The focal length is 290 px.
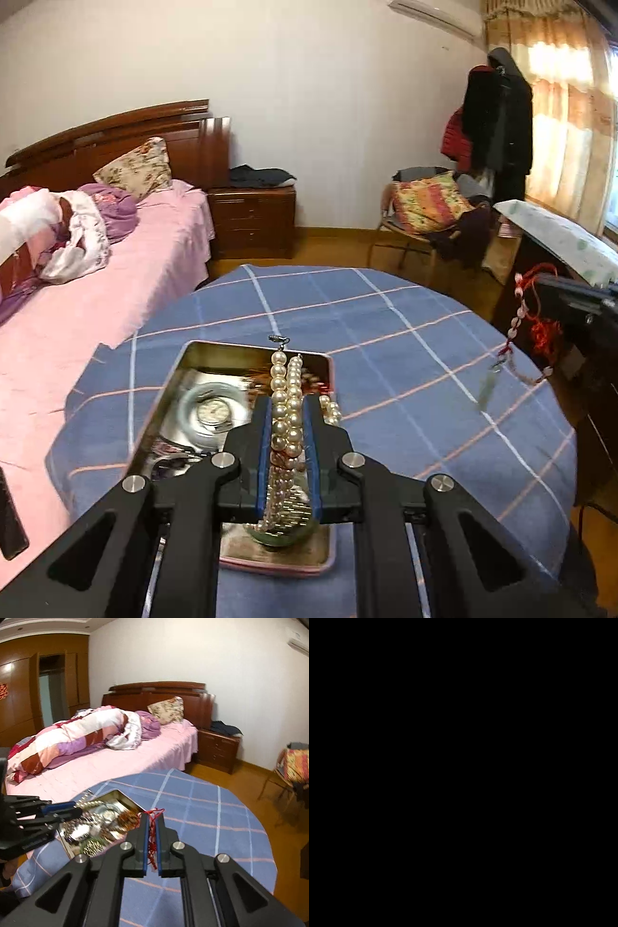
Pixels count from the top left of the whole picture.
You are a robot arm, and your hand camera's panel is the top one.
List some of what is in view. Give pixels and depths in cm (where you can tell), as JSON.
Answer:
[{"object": "tin box", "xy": [168, 393], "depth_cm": 23.4}, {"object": "blue plaid desk", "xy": [401, 342], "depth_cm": 38.0}, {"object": "pearl necklace", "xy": [283, 413]}, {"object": "pale bangle", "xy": [197, 392]}, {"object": "watch", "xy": [212, 411], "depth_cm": 25.8}]

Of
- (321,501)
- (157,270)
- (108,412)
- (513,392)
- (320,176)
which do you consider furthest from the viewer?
(320,176)

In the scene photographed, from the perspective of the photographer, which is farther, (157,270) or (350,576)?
(157,270)

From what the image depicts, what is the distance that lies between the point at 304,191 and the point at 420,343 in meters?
1.947

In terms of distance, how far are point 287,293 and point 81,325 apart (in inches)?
20.67

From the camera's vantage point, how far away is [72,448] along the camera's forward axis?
19.4 cm

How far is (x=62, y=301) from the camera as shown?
62.1 centimetres

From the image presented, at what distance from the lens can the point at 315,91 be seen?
5.397 feet

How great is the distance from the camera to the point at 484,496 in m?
0.199

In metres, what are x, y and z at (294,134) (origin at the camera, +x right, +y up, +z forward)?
(-0.078, 1.237, 1.814)

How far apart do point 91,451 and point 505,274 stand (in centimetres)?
254.0

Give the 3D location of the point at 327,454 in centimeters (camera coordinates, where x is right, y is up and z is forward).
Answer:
(0.6, -4.4, 8.1)

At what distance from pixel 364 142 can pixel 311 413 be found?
2273mm

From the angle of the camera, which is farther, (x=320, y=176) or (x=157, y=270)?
(x=320, y=176)

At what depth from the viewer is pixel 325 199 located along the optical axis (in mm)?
2149

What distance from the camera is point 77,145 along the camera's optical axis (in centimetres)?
130.8

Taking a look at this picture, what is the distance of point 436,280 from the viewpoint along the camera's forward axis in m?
1.806

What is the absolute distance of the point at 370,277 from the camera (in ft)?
1.663
